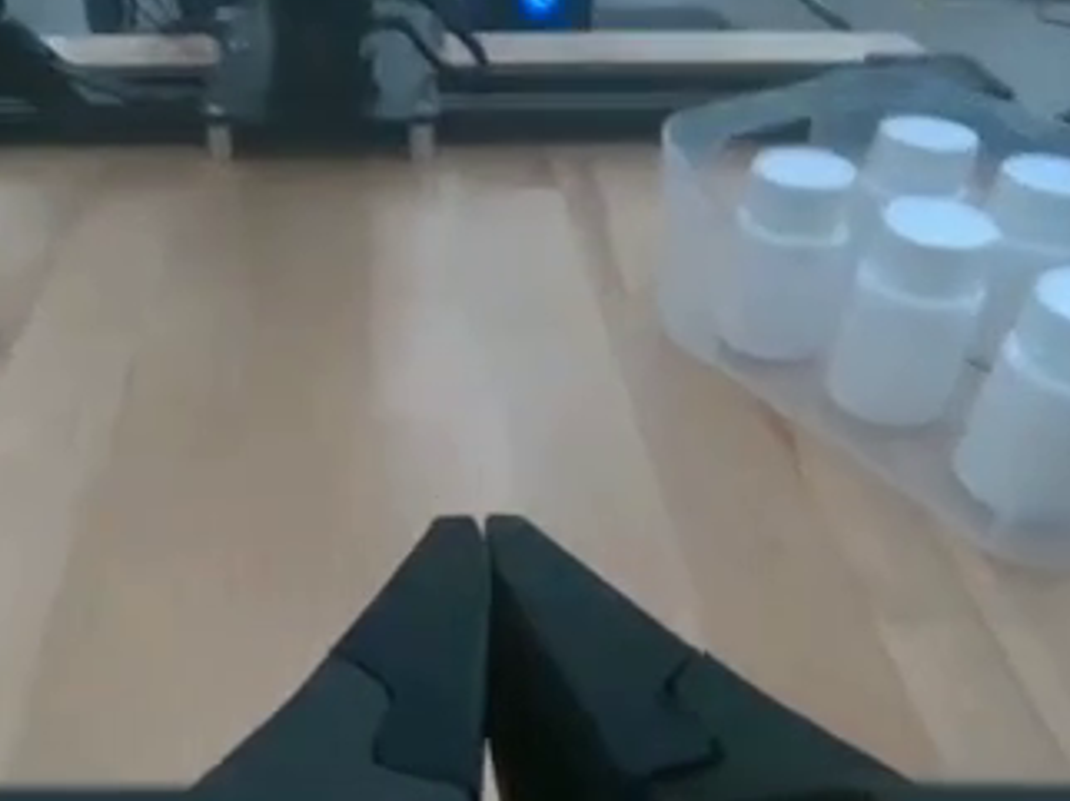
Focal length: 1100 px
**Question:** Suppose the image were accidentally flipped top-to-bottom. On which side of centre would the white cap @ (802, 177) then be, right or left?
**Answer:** Right

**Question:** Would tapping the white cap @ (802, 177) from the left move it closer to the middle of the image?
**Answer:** No

